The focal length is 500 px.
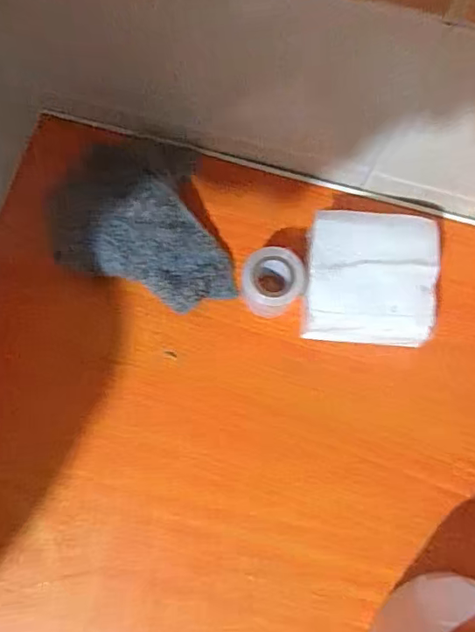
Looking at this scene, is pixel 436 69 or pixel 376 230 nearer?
pixel 436 69

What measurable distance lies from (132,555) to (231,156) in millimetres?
328

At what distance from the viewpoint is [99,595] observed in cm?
35.9

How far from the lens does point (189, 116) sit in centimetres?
40.2

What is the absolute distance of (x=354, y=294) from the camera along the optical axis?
37.2 centimetres

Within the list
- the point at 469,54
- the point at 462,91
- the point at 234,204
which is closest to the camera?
the point at 469,54

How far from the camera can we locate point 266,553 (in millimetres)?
367

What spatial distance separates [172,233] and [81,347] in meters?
0.114

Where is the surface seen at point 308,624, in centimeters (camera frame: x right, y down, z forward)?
(5.0, 21.7, 35.5)

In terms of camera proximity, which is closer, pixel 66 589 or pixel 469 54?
pixel 469 54

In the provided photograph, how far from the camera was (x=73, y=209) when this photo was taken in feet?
1.243

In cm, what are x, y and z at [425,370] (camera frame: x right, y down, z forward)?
(15.0, 4.3, 39.9)

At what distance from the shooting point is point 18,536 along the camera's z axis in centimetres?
36.5

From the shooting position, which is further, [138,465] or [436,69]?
[138,465]

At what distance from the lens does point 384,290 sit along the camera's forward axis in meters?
0.370

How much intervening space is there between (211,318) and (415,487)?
201 millimetres

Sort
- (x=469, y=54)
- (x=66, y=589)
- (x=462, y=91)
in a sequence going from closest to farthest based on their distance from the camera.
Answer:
(x=469, y=54), (x=462, y=91), (x=66, y=589)

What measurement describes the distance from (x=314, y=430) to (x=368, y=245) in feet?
0.481

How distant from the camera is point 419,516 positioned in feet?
1.217

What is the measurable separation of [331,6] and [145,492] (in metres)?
0.339

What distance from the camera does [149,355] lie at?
396 mm

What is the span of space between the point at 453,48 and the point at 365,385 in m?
0.236

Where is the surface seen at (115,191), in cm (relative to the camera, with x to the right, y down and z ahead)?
(-9.5, -9.7, 38.8)
